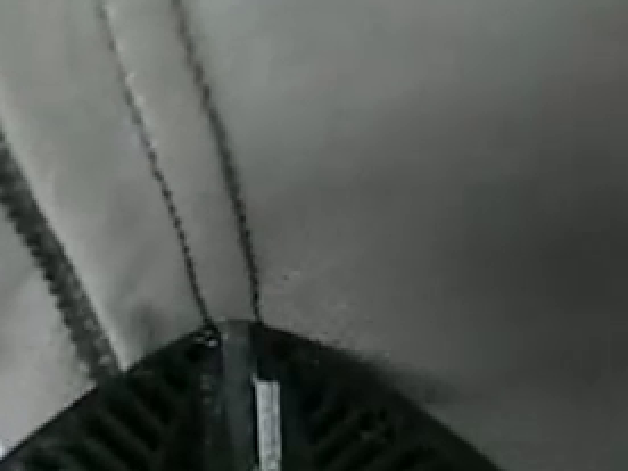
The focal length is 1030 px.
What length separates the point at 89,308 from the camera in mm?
116

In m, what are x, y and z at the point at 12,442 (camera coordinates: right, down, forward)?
(-0.036, 0.025, 0.125)

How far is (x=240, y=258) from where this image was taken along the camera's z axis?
0.115m

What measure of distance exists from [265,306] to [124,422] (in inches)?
0.84

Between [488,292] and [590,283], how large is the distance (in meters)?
0.011

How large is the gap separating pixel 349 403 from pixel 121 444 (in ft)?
0.077

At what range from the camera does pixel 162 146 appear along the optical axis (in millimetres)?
108

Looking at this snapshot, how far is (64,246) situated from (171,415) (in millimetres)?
22

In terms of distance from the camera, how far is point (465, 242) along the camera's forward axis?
0.115 metres

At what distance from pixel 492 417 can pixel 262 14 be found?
0.055 m

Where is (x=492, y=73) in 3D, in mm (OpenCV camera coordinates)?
(18, -17, 106)

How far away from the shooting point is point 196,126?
0.107m

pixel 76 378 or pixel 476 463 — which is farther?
pixel 76 378

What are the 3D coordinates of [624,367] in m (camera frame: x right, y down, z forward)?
(0.036, 0.015, 0.121)

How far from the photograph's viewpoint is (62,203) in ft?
0.363

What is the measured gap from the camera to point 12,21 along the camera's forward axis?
0.335ft

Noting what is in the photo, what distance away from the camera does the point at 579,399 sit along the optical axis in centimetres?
12.3

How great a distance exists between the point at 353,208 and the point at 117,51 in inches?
1.20

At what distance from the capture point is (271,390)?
0.114 metres
